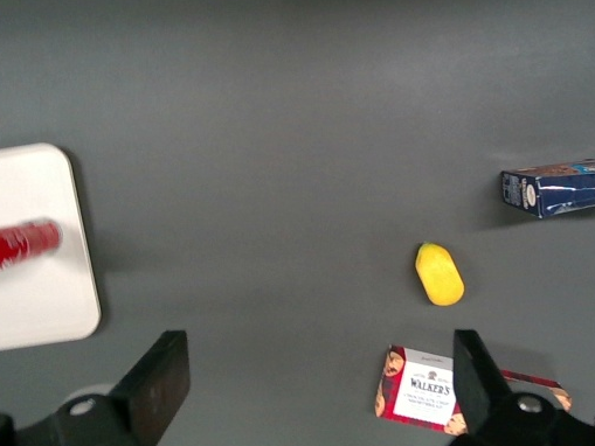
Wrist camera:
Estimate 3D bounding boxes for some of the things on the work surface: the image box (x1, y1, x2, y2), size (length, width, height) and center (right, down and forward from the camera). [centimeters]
- yellow toy lemon: [415, 243, 465, 306]; [7.9, 4.7, 4.7]; [18.0, 6.5, 57.6] cm

